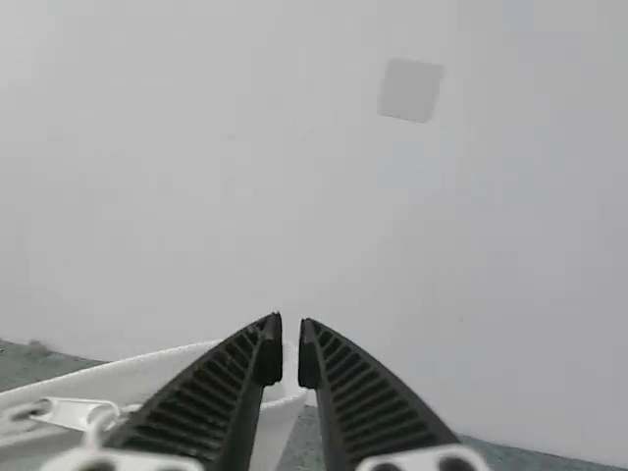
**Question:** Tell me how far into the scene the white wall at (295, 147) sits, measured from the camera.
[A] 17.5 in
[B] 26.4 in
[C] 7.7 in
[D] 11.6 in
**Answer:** [A]

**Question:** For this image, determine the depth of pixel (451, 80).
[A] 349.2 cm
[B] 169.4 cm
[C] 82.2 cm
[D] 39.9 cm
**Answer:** [D]

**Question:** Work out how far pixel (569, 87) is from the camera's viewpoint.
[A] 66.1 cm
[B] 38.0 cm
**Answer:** [B]

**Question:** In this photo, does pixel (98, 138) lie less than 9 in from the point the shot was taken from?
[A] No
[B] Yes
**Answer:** [A]

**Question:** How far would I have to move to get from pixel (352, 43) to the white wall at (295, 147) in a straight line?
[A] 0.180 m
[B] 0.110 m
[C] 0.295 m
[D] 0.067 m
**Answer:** [B]

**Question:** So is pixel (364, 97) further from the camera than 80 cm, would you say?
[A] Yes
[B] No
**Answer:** [B]

